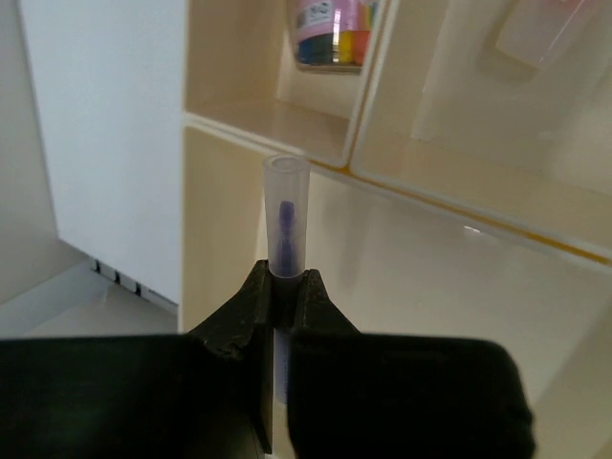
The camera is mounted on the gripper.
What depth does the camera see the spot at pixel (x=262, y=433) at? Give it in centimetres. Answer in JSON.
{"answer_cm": 7.2}

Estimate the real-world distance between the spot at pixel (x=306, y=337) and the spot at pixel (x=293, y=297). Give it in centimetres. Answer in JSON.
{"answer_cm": 7.3}

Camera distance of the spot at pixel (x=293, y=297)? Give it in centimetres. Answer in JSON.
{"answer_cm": 10.7}

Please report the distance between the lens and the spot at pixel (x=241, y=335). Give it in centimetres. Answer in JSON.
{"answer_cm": 8.0}

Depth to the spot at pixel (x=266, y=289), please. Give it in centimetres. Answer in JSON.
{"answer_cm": 11.4}

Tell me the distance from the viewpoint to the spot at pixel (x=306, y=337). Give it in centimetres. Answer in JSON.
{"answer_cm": 3.5}

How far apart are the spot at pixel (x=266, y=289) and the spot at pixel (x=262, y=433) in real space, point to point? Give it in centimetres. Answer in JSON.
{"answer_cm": 4.7}

